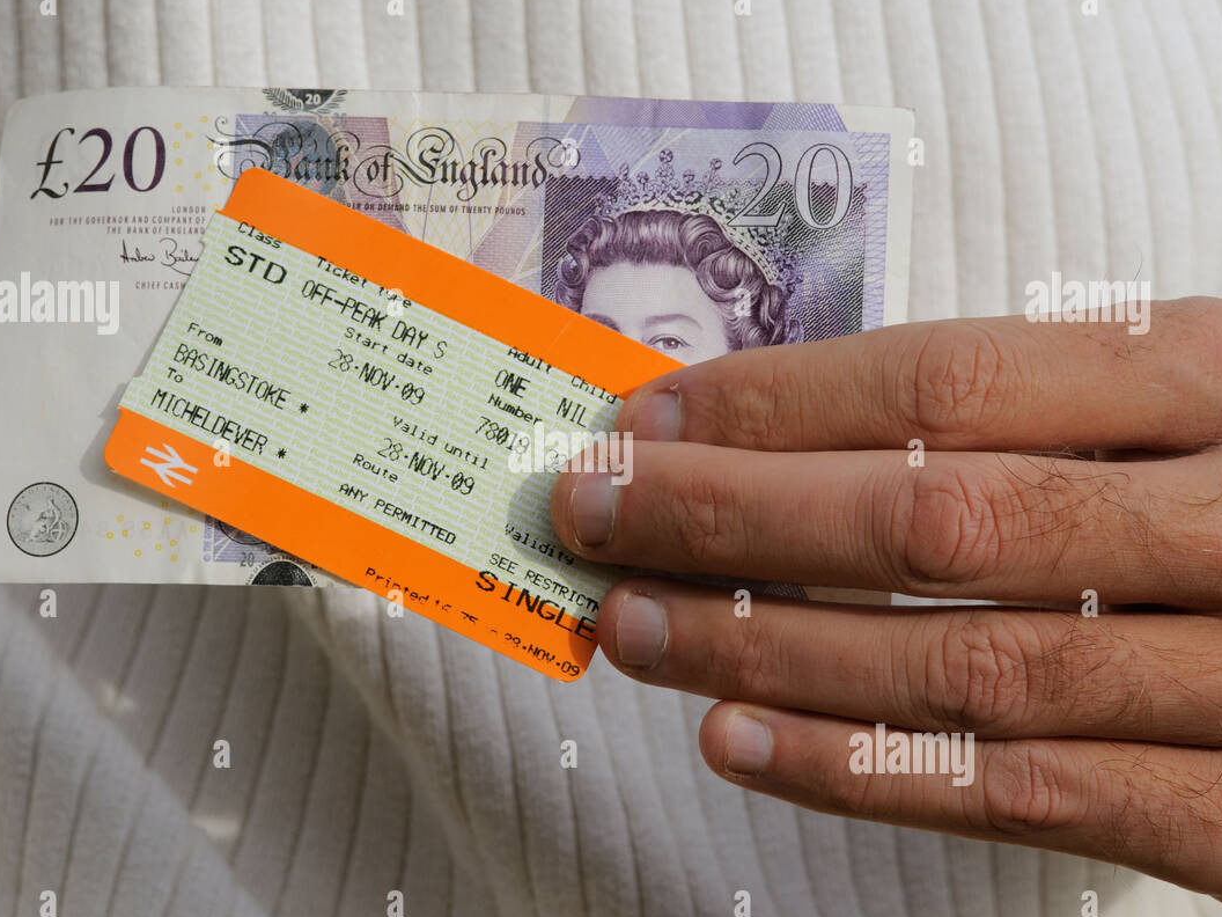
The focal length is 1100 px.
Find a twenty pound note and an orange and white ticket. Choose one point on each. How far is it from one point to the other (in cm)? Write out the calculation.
Twenty pound note: at (435, 180), depth ~ 18.2 cm
Orange and white ticket: at (385, 418), depth ~ 17.3 cm
Gap across the image ~ 4.1 cm
Depth gap = 18.2 - 17.3 = 0.9 cm
Distance = sqrt(gap across the image**2 + depth gap**2) = sqrt(4.1**2 + 0.9**2) = 4.2 cm
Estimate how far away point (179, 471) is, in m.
0.175
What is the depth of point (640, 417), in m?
0.167
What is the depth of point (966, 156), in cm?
20.8
